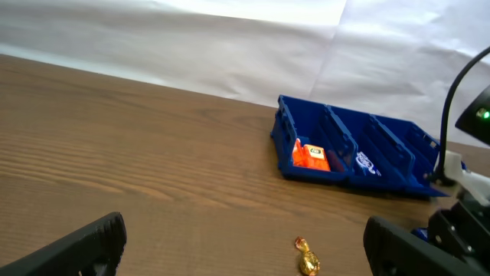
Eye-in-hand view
How far forward along the approach axis does the gold candy sit relative to the gripper's fingertips? Give it in inches. A rough figure will do.
4 inches more.
Please report the distance between the fingertips and the blue packet. Give it in inches. A rough figure will do.
approx 15 inches
distance left right from fingers to the gold candy? Give it in inches. A rough figure will do.
Roughly 3 inches to the right.
From fingertips to the blue tray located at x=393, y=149, what's the distance? Give it in inches. A rough figure will do.
16 inches away.
For the hand to aim right at the gold candy, up or down according to its camera?
Camera frame says down.
